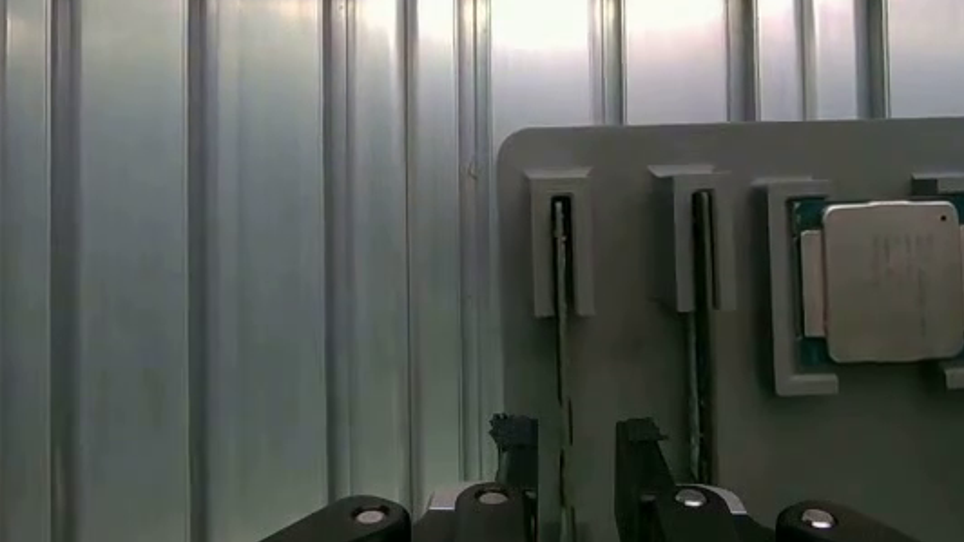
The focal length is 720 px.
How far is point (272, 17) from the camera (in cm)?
21.1
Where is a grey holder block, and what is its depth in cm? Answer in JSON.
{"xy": [678, 182], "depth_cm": 18.2}
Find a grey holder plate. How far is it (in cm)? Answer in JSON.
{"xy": [961, 464], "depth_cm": 20.3}
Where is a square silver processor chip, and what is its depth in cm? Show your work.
Pixel: (896, 301)
Endpoints: (892, 201), (896, 361)
Apparent span = √((896 − 892)² + (361 − 201)²) = 160 px
Real span ≈ 4.3 cm
Depth = focal length × real span ÷ apparent span = 720 × 4.3 ÷ 160 = 19.4 cm
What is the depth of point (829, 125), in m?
0.21
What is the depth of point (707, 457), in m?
0.19
